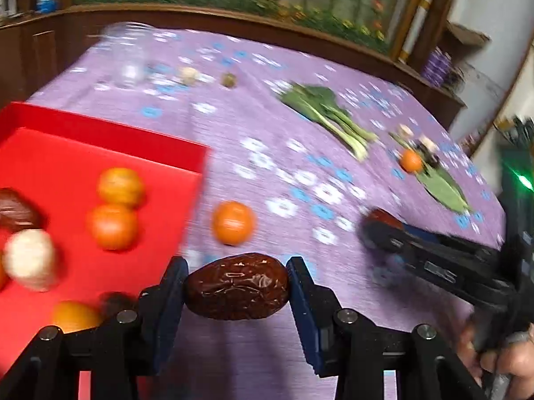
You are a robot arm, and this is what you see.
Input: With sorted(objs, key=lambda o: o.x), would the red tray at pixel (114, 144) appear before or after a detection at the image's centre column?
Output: Before
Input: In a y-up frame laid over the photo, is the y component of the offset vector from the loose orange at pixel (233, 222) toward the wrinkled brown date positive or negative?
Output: Negative
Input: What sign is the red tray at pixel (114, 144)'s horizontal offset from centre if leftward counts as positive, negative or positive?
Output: Positive
